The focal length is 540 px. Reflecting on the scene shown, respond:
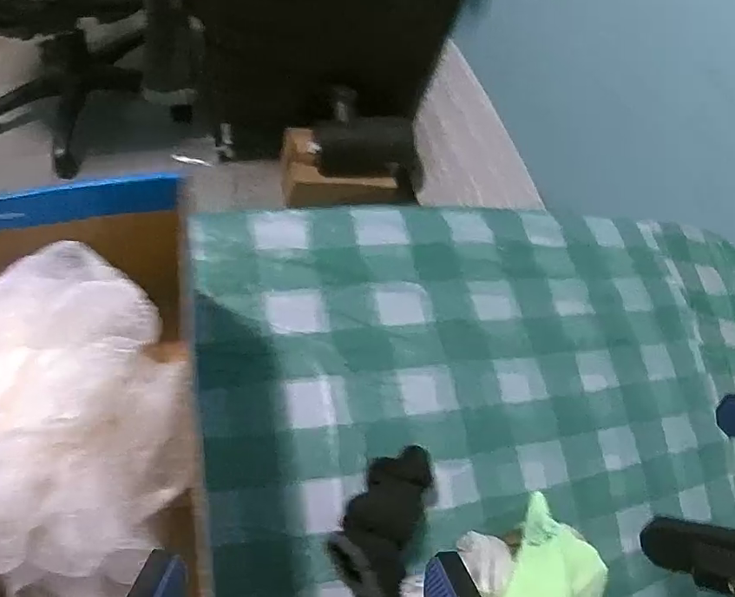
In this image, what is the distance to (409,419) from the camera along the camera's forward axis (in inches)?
12.17

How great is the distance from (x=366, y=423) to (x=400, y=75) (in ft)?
3.249

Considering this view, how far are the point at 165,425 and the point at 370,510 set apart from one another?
0.118 m

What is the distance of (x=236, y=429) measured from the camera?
28.2cm

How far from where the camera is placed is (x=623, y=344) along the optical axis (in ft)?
1.249

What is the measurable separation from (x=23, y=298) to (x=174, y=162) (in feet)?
3.796

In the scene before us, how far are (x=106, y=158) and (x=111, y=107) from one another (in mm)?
201

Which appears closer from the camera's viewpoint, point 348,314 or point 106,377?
point 106,377

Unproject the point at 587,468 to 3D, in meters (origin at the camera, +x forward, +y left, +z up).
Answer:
(0.324, -0.151, -0.106)

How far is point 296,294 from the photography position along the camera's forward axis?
13.02 inches

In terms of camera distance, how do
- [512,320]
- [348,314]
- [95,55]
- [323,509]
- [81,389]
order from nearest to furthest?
[81,389], [323,509], [348,314], [512,320], [95,55]

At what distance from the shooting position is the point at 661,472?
338mm

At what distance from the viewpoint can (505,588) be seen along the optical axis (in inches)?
9.15

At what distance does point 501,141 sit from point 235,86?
0.541m

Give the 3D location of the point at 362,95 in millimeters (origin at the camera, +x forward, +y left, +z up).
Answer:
(1146, 1, 462)

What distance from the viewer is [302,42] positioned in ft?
3.189

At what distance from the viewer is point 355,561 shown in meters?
0.221

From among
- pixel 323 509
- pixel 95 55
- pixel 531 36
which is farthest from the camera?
pixel 95 55

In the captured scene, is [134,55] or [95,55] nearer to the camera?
[95,55]

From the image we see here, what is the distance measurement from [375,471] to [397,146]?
97.0cm

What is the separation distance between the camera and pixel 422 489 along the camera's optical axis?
0.267m

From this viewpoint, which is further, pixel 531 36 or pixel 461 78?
pixel 461 78

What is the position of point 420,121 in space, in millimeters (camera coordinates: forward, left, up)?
(1217, -131, 425)
